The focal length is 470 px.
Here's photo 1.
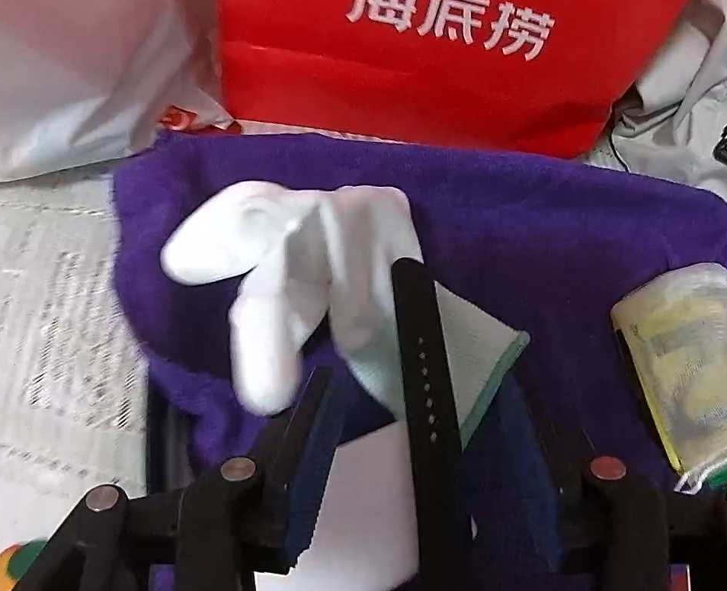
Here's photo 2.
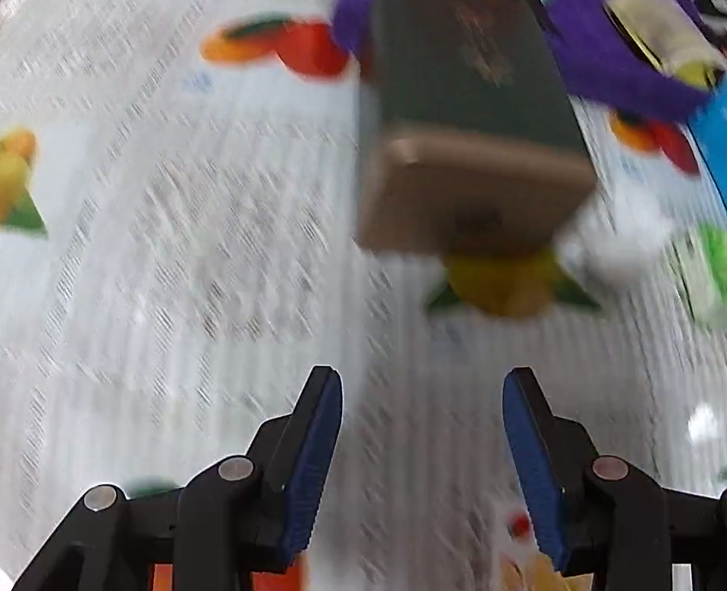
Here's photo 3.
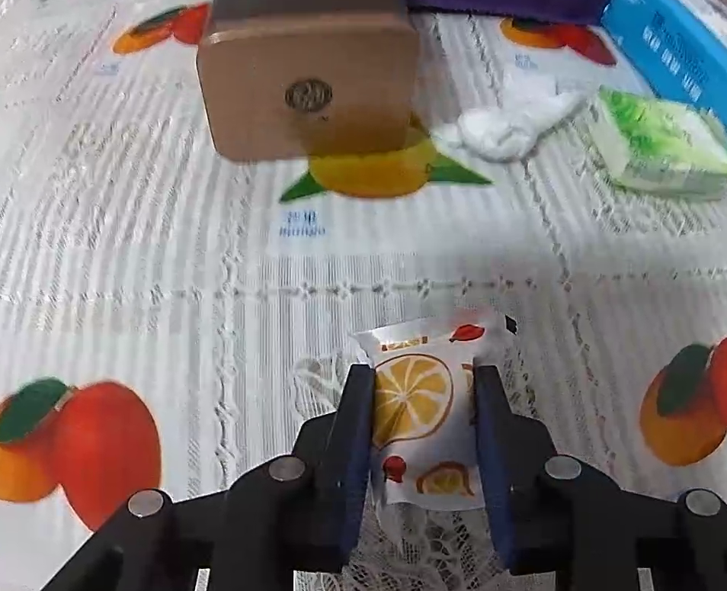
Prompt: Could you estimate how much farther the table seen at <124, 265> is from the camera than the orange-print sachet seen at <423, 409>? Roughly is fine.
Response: around 51mm

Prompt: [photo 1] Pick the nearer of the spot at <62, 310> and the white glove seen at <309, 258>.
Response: the white glove seen at <309, 258>

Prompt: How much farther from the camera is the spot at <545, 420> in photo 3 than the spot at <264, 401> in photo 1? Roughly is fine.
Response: 29mm

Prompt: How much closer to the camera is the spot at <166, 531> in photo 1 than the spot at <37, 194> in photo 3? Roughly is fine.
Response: 104mm

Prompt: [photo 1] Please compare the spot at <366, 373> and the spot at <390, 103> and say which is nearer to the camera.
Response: the spot at <366, 373>

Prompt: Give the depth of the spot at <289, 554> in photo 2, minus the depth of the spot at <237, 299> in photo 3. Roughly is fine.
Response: -87mm

